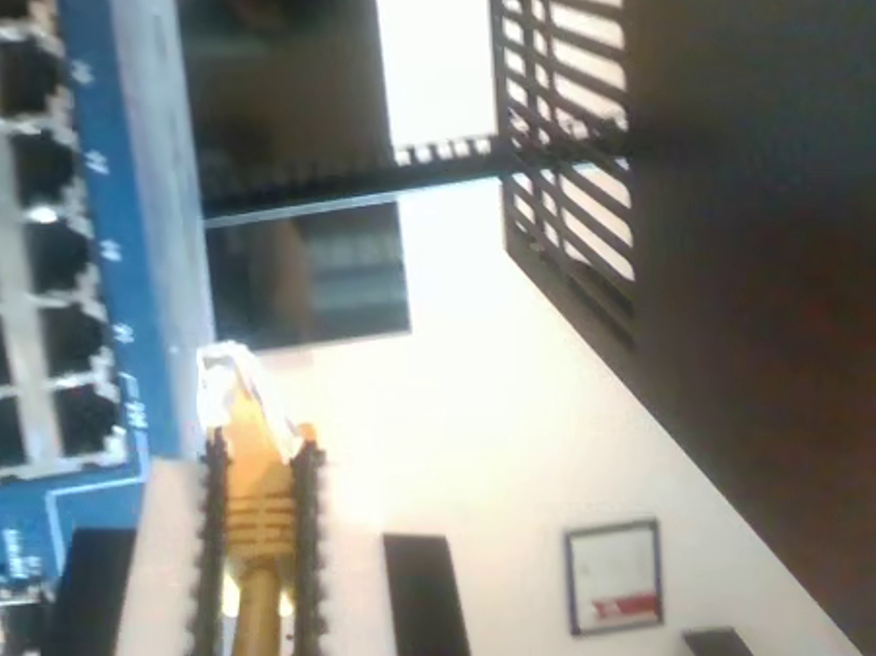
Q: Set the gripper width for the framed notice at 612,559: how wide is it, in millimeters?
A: 284 mm
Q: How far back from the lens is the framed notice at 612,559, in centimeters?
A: 364.6 cm
